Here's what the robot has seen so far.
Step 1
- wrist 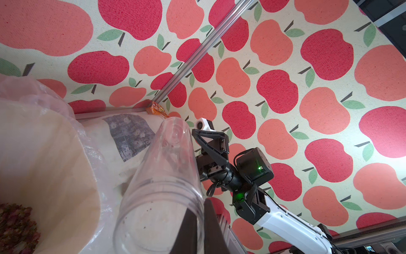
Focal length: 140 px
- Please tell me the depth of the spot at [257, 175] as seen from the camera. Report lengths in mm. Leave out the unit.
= 290
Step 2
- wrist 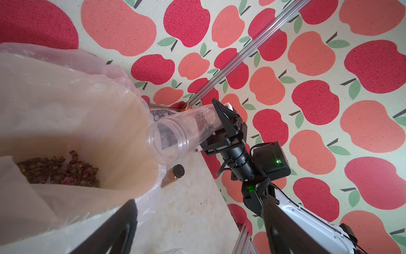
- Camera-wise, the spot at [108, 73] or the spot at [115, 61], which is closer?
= spot at [108, 73]
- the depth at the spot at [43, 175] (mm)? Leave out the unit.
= 305
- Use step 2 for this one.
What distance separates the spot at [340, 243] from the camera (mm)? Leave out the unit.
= 289
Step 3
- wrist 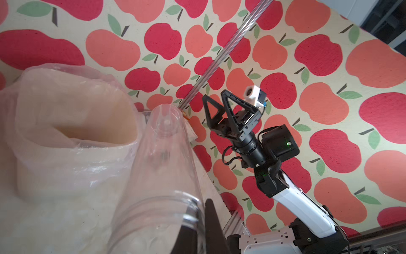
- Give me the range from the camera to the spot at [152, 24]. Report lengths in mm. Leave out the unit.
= 547
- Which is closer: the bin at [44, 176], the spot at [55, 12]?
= bin at [44, 176]
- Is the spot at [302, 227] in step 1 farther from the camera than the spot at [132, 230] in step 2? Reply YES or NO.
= YES
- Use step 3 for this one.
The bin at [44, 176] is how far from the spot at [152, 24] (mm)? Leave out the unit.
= 544
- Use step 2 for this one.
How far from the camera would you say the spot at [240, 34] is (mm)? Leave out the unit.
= 640
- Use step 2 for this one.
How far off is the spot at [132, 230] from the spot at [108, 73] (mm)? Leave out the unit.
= 266
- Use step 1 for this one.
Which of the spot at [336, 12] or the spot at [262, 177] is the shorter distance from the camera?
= spot at [262, 177]
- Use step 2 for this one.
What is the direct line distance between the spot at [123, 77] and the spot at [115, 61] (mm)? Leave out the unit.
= 221
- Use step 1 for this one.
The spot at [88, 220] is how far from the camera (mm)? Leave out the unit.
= 190
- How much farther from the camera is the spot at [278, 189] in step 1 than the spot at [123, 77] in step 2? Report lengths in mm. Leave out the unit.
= 407
